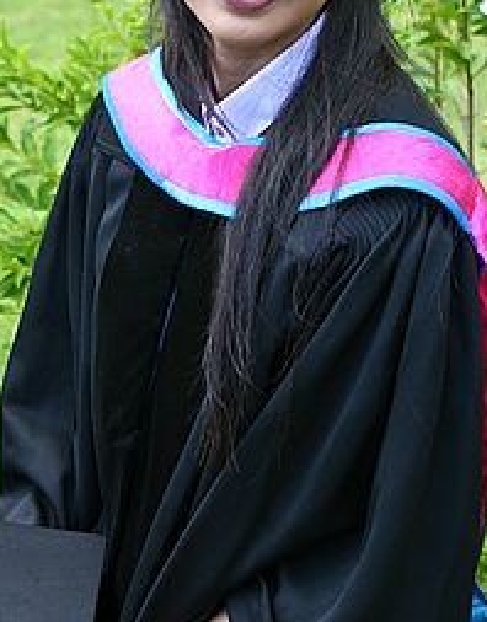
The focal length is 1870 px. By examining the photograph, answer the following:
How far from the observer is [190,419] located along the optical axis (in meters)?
2.03

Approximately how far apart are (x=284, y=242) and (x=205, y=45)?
0.90 ft

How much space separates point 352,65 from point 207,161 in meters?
0.19

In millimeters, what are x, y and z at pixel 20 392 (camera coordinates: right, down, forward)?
(-267, 97, 2245)

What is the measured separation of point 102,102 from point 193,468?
1.49ft

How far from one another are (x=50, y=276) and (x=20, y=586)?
0.42m

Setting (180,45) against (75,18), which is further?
(75,18)

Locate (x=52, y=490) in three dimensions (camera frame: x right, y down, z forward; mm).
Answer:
(-222, 209, 2190)

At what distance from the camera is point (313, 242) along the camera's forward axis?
1.90m

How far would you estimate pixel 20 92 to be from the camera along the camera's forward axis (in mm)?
3269

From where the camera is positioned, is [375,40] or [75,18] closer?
[375,40]

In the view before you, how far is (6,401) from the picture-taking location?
2.25 meters

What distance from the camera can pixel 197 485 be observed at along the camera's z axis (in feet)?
6.54

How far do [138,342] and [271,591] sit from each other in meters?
0.31

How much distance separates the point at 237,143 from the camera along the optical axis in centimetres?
200

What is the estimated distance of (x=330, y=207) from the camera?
1903 mm

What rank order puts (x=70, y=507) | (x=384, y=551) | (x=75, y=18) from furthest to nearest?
1. (x=75, y=18)
2. (x=70, y=507)
3. (x=384, y=551)

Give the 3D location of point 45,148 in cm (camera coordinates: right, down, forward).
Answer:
(-35, -29, 335)

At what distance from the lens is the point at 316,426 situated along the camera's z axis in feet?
6.30

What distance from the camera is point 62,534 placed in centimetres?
205

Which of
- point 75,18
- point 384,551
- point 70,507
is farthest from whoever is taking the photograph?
point 75,18

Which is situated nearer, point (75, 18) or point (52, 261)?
point (52, 261)

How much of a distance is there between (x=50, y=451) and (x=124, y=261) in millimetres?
292
